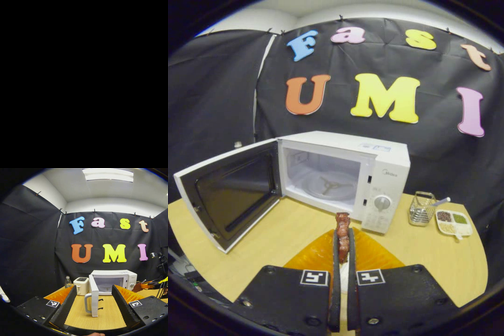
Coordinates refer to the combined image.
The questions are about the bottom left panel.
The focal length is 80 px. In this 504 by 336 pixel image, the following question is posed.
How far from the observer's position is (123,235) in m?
0.955

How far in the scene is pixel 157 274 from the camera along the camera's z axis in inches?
26.34

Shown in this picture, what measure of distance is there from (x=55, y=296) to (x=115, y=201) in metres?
2.069

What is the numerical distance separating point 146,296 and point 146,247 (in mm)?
817

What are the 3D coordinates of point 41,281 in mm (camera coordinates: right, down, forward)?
(-540, 401, 752)

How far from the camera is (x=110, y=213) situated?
1.072 m

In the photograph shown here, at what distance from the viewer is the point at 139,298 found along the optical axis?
6.4 cm

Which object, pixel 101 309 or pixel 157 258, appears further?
pixel 157 258

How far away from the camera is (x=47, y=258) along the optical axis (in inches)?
34.96

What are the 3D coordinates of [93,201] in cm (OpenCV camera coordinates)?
(17.4, -139.7, 141.2)

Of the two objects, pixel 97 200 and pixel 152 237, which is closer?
pixel 152 237

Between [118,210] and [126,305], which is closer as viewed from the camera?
[126,305]

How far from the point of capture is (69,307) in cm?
8.5

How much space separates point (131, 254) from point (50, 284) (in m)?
1.197

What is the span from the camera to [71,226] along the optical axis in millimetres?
1132

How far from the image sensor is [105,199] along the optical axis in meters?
1.366

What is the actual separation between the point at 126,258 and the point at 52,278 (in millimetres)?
1066
